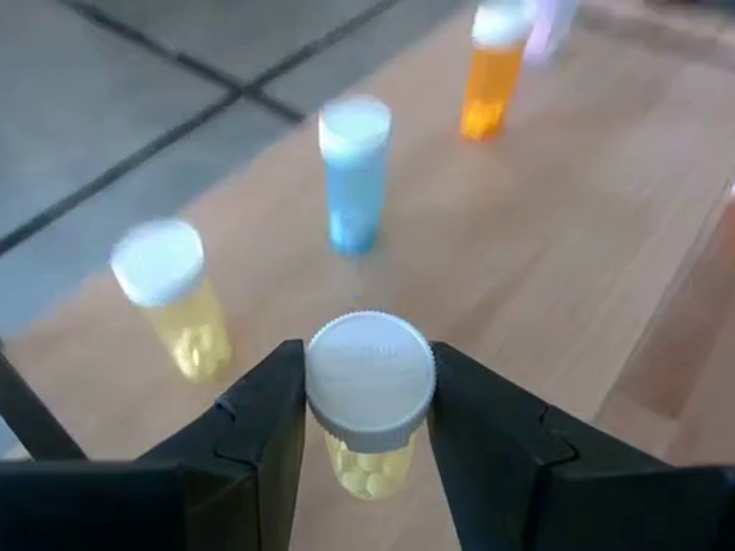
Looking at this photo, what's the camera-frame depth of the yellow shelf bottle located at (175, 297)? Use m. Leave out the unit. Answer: 0.141
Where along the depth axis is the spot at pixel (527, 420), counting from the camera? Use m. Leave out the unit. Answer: 0.073
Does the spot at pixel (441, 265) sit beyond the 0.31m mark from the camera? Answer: no
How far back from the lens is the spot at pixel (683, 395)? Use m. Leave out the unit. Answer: 0.346
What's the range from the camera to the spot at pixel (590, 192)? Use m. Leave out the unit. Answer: 0.250
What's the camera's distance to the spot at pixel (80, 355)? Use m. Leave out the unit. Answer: 0.189
